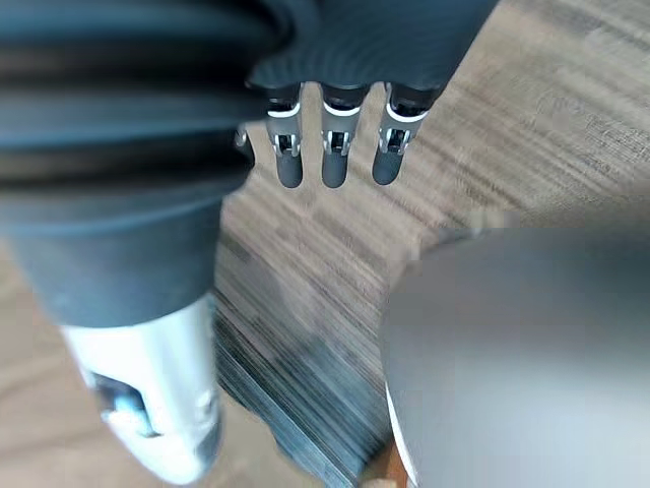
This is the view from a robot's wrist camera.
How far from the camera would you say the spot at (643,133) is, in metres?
0.532 metres.
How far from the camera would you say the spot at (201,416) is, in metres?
0.098 metres.
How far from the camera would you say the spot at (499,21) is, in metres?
0.606 metres.
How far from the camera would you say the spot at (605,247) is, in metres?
0.094 metres.
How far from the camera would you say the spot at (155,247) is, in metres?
0.065 metres.
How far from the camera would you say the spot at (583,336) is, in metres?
0.085 metres.
